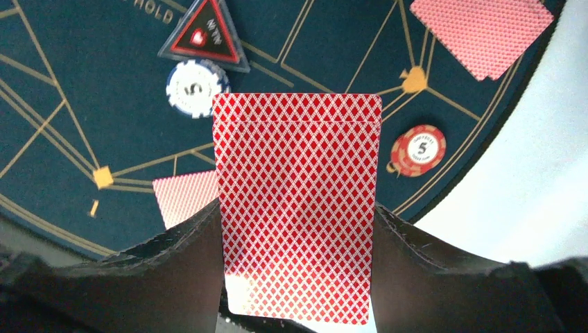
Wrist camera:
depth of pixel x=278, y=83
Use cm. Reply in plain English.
Relative to the camera, pixel x=278, y=83 sits at a depth of 25.1 centimetres.
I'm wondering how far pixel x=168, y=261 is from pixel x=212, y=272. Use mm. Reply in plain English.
The distance separating pixel x=212, y=272 and pixel x=168, y=261 is roughly 40 millimetres.
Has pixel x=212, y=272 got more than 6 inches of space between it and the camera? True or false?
False.
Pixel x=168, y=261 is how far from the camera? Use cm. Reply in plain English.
The z-distance from the camera to pixel x=168, y=261 is 7.5 centimetres.
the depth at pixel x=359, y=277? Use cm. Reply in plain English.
Pixel x=359, y=277 has a depth from the camera of 12.1 centimetres.
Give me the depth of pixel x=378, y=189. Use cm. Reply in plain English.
The estimated depth of pixel x=378, y=189 from the camera is 27.7 centimetres.
